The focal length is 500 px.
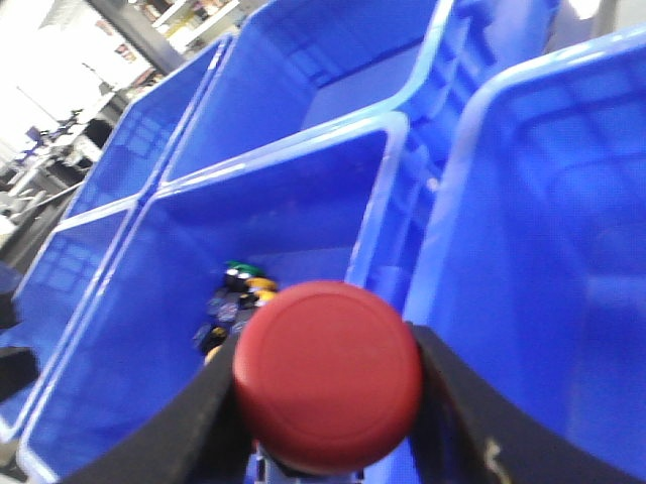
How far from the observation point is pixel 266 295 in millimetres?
535

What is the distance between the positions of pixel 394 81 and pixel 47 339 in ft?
2.579

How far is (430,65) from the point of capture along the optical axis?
1.153ft

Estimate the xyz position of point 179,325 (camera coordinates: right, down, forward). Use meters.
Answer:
(-0.182, 0.123, 0.646)

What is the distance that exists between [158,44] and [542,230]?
3.660 feet

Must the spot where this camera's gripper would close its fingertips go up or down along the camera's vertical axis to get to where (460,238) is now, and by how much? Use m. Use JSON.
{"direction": "up", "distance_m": 0.028}

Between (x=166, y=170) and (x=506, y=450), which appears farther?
(x=166, y=170)

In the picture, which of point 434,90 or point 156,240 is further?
point 156,240

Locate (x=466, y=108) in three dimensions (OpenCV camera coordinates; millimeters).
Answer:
(87, -72, 294)

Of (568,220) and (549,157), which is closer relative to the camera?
(549,157)

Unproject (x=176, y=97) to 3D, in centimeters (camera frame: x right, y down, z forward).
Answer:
(-29.0, -27.0, 101.0)

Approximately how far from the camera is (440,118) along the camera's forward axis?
0.366 m

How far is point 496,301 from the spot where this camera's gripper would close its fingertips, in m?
0.185

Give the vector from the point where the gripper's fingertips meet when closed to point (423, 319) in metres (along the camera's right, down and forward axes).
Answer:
(0.047, 0.011, 0.122)

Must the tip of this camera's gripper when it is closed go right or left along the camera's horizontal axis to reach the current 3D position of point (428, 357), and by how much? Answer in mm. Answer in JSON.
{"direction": "right", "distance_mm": 18}

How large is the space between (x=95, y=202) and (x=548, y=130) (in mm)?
959

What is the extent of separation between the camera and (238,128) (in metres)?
0.731

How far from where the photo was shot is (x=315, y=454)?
85mm

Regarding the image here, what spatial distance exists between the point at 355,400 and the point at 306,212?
433 millimetres

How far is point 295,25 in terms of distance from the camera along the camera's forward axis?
2.412 ft

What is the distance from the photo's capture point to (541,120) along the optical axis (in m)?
0.294

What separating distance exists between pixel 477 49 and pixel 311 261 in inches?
11.67

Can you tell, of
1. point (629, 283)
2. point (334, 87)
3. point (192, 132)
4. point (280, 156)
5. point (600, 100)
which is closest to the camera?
point (600, 100)

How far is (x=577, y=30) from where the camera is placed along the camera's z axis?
48.5 centimetres

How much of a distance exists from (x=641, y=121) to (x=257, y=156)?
30.7cm

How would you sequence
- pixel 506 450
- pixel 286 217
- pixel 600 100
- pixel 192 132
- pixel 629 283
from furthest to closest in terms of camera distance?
pixel 192 132 > pixel 286 217 > pixel 629 283 > pixel 600 100 > pixel 506 450

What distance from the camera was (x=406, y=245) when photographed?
1.028 ft
